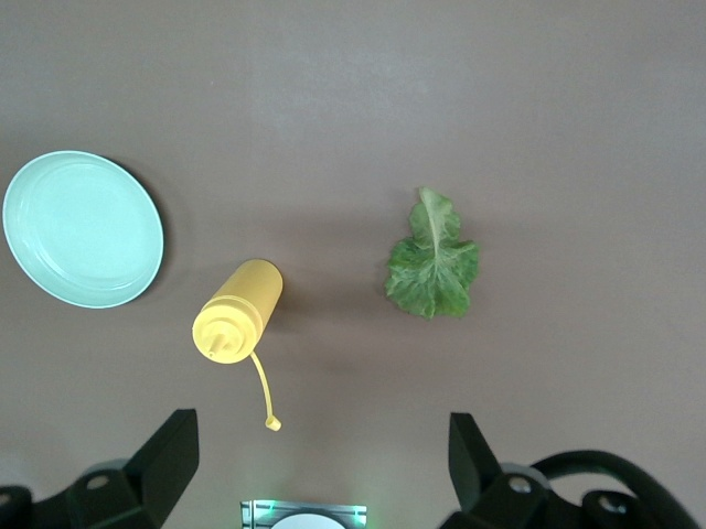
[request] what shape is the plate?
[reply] it's round.
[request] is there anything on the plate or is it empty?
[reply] the plate is empty.
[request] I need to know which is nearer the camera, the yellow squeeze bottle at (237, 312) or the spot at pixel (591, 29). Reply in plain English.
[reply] It's the yellow squeeze bottle at (237, 312).
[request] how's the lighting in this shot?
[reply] soft and a bit dim
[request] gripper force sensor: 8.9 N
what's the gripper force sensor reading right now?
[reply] the gripper force sensor reads 8.9 N.
